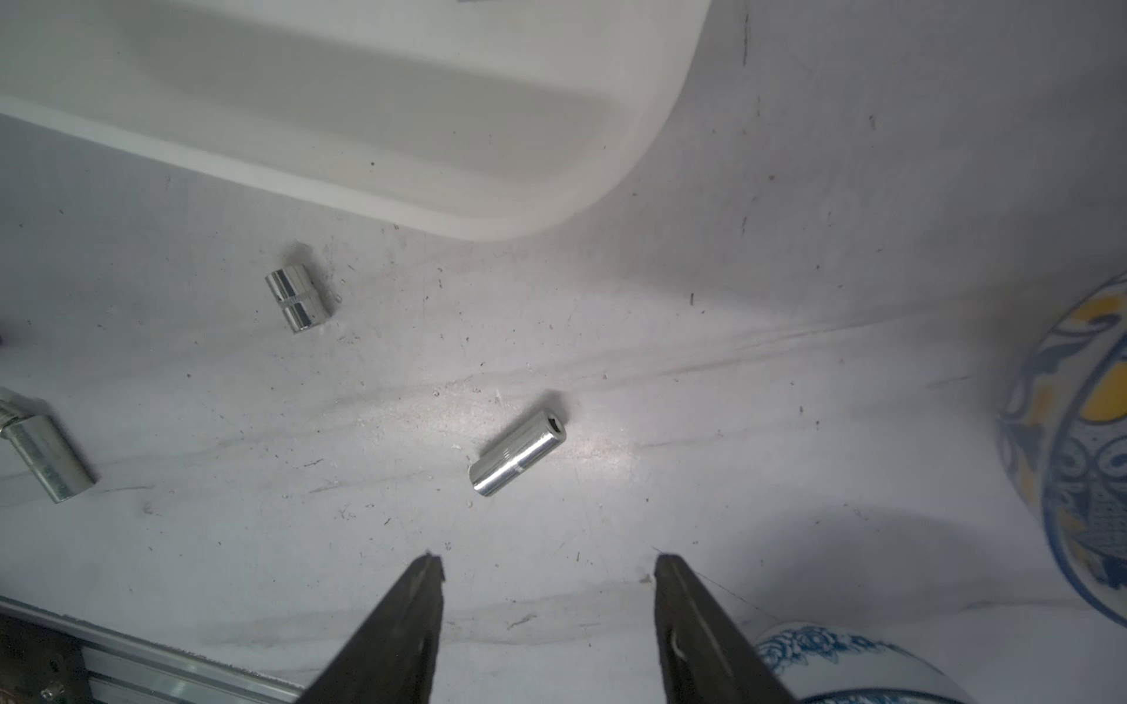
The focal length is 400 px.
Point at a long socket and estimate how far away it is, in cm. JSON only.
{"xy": [518, 452], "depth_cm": 18.2}
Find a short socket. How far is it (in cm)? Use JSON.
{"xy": [299, 299], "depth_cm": 17.3}
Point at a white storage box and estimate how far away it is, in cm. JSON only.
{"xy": [428, 153], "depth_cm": 16.1}
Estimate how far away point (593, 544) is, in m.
0.201
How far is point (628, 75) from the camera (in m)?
0.142
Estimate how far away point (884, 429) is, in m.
0.165
